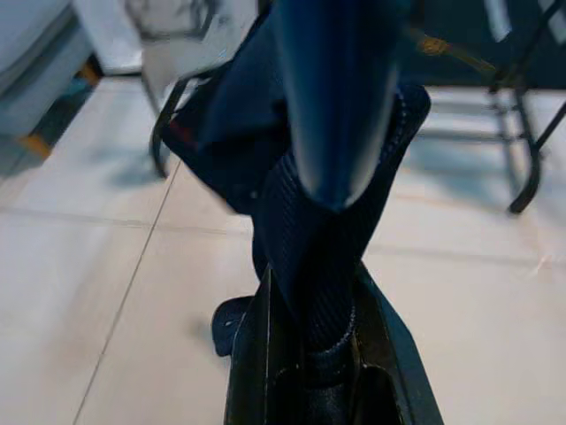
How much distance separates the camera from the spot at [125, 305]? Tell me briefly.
The range from the camera to the spot at [125, 305] is 77.8 centimetres.

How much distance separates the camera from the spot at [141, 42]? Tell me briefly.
The range from the camera to the spot at [141, 42] is 75.0 centimetres.

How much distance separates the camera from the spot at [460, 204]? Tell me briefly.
The range from the camera to the spot at [460, 204] is 83.2 centimetres.

